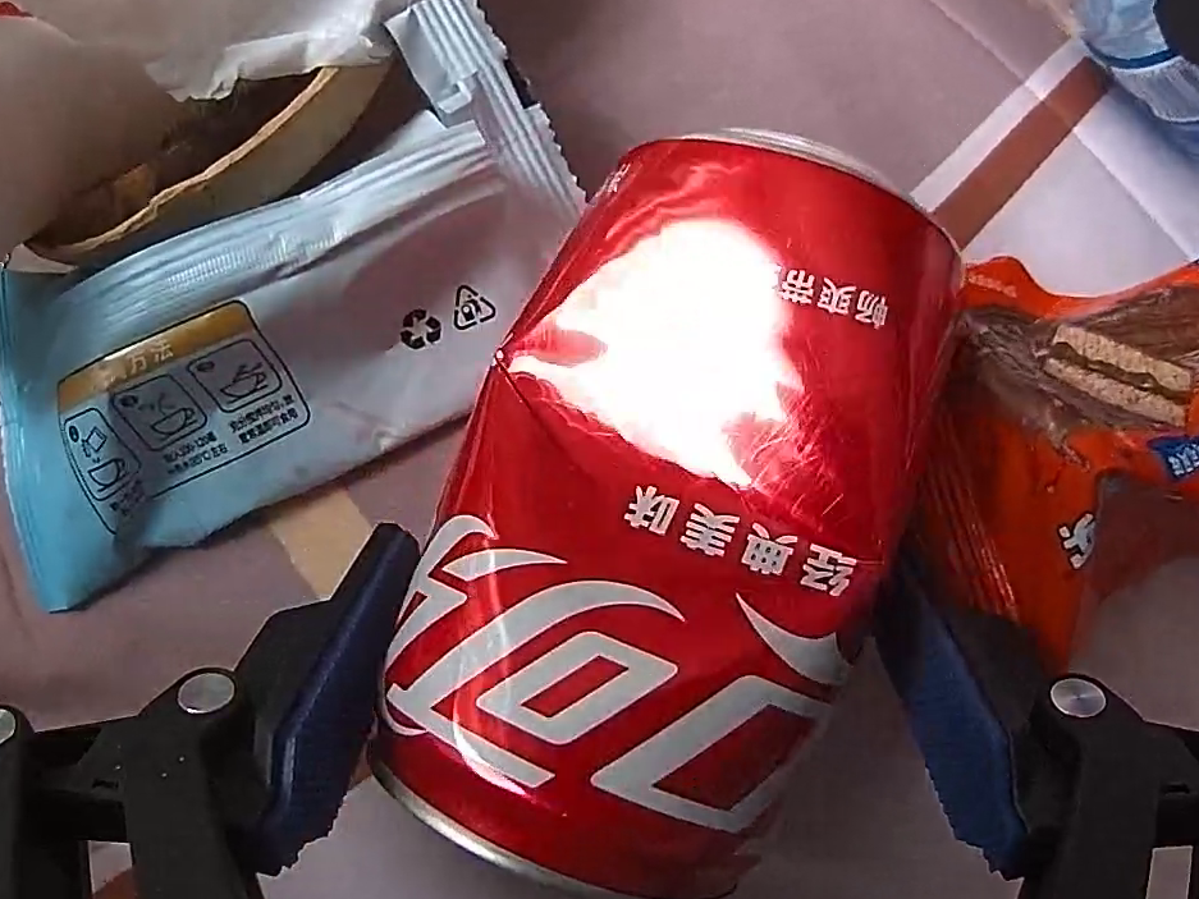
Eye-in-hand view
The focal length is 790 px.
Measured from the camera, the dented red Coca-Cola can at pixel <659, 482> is 8.6 centimeters away.
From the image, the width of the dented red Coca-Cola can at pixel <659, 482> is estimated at 5.3 centimeters.
